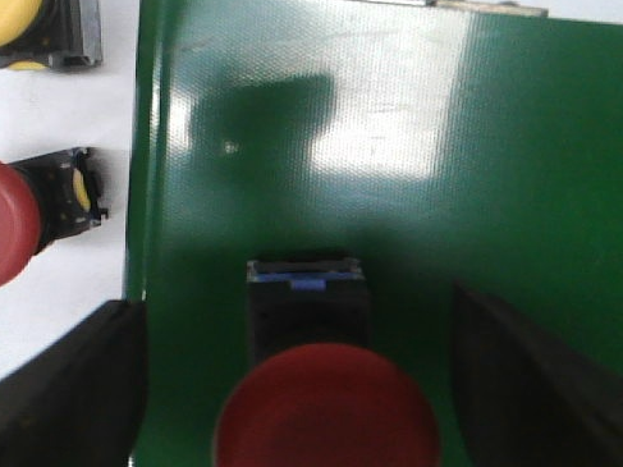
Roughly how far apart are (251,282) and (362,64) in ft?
0.219

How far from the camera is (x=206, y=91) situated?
6.63 inches

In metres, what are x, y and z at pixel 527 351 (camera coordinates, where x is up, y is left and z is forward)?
(-0.017, -0.032, 0.096)

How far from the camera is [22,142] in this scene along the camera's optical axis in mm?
236

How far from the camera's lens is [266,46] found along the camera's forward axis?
6.58 inches

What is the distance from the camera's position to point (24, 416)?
7.6 cm

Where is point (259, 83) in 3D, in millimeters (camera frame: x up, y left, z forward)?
(41, 14, 169)

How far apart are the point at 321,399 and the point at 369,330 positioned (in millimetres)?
38

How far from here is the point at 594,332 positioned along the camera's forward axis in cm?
18.7

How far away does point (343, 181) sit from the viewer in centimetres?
17.5

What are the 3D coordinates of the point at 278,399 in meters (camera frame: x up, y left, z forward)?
(-0.029, 0.006, 0.112)

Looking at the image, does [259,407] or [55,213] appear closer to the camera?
[259,407]

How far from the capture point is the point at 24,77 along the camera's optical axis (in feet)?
0.760

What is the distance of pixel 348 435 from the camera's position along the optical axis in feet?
0.367

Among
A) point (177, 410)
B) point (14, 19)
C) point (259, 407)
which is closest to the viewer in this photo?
point (259, 407)

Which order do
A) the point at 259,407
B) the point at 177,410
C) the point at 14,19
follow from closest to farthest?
1. the point at 259,407
2. the point at 14,19
3. the point at 177,410

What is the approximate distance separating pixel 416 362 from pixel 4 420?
0.131 metres

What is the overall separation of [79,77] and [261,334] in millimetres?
143

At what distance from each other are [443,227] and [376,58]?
0.167 ft

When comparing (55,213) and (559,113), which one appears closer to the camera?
(559,113)

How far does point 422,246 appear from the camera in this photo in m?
0.180

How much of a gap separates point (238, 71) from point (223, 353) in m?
0.080

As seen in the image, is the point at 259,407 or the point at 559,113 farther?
the point at 559,113
